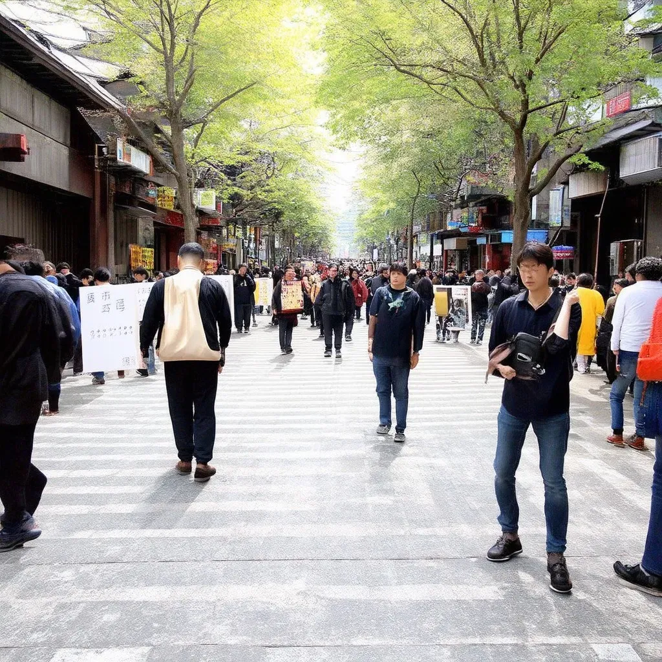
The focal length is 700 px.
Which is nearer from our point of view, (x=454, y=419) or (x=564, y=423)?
(x=564, y=423)

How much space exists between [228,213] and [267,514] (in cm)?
3676

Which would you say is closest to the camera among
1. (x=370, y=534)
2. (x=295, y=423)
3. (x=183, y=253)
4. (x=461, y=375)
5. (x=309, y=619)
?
(x=309, y=619)

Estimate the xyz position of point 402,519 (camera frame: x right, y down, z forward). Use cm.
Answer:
(51, 134, 498)

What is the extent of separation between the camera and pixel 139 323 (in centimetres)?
1161

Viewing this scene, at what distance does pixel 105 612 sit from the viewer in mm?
3566

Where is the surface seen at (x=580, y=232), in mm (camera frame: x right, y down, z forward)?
(9200, -3630, 25859)

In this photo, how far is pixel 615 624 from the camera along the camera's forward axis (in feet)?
11.5

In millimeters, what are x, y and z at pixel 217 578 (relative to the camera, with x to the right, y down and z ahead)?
(-642, 1399, 3973)

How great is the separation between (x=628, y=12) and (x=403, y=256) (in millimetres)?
53268

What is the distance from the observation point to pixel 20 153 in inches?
547

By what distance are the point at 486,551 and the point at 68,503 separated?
10.2ft

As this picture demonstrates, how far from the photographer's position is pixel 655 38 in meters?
18.0

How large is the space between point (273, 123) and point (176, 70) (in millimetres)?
7285

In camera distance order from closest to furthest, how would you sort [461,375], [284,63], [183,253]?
[183,253] → [461,375] → [284,63]

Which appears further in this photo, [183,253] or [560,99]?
[560,99]

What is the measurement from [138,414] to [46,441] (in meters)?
1.54

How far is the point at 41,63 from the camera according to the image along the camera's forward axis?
15.3 metres

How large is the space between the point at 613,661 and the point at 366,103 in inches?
555

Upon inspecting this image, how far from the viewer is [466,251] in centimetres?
4816

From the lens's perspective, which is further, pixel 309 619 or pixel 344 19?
pixel 344 19

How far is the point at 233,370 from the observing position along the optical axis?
12766 millimetres

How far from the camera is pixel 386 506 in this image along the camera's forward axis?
5273mm
